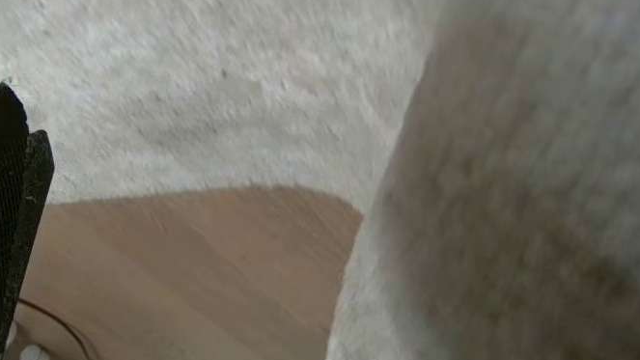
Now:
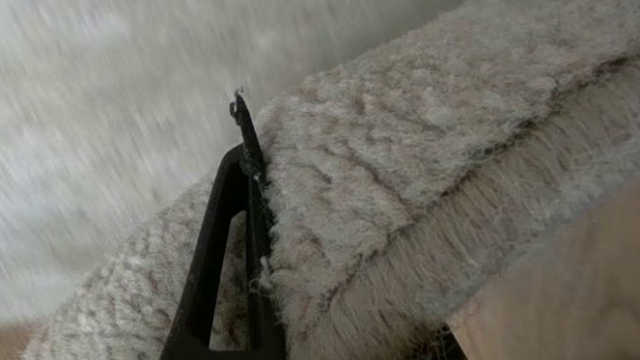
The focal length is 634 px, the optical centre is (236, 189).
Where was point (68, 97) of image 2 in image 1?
out of view
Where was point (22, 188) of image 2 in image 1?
[98, 76]
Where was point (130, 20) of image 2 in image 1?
out of view
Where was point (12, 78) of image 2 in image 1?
out of view
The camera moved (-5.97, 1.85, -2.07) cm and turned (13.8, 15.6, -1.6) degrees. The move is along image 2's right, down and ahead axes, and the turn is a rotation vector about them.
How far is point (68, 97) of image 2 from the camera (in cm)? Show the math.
Same point in image 1: out of view, so can't triangulate
Estimated depth ~ 33.4 cm
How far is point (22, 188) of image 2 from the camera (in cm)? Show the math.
Same point in image 1: (98, 76)
Lens distortion: small
Corrected for the turn = (98, 76) rotated by (-13.8, -15.6, 1.6) degrees = (-95, 221)
Disparity in x = -95 - 22 = -117 px
Pixels from centre = -95 - 236 = -331 px
Depth = (focal length * move right - pixels from centre * move ahead) / disparity = (634 * (-5.97) - (-331) * (-2.07)) / (-117) = (-3784.98 - 685.17) / (-117) = -4470.15 / (-117) = 38.2 cm
